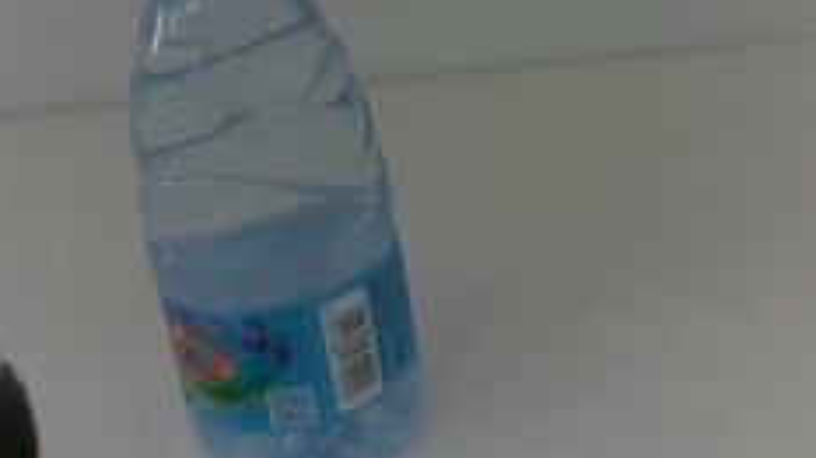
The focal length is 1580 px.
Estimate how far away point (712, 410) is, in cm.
43.1
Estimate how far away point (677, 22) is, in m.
0.647
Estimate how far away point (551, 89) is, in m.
0.620
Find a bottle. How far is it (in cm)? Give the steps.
Location: (271, 229)
Opposite edges: (142, 197), (380, 155)
Span in the image = √((380 - 142)² + (197 - 155)²) = 242 px
Real span ≈ 6.0 cm
Depth = focal length × real span / span in the image = 1580 × 6.0 / 242 = 39.2 cm
